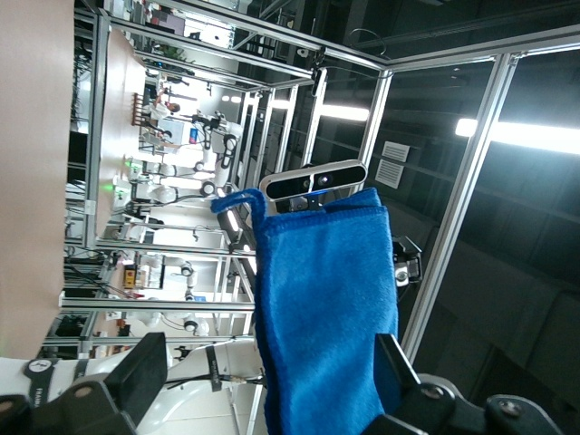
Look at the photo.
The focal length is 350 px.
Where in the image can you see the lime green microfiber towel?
I don't see a lime green microfiber towel.
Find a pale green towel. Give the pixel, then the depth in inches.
This photo doesn't show any pale green towel.
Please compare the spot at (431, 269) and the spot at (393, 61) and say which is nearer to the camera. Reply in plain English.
The spot at (431, 269) sits closer.
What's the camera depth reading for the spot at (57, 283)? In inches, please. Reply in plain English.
The camera is 49.8 in from the spot at (57, 283).
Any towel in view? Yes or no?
Yes.
